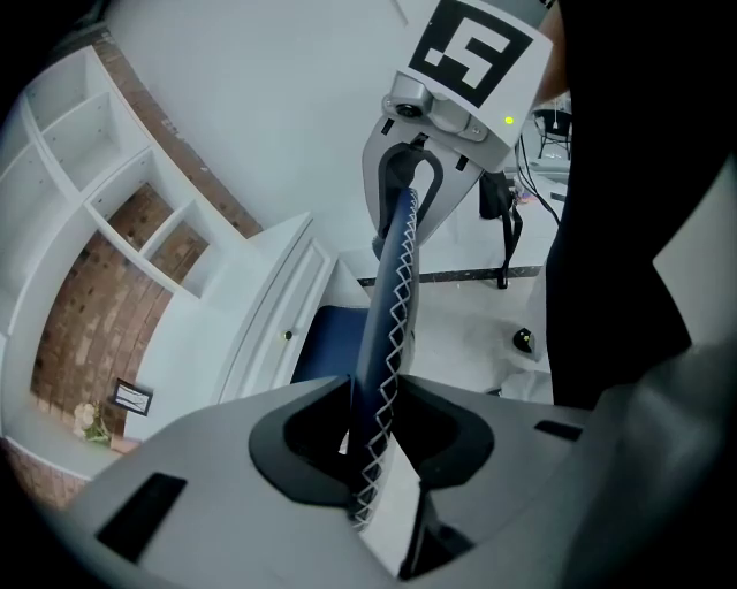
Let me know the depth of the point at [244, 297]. Somewhere near 31.9 centimeters.
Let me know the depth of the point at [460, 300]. Somewhere near 89.9 centimeters.
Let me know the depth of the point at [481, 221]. Somewhere near 62.8 centimeters.
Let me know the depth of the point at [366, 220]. Somewhere near 77.4 centimeters.
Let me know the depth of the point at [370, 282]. Somewhere near 118.0 centimeters.
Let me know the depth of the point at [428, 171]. Somewhere near 52.6 centimeters.
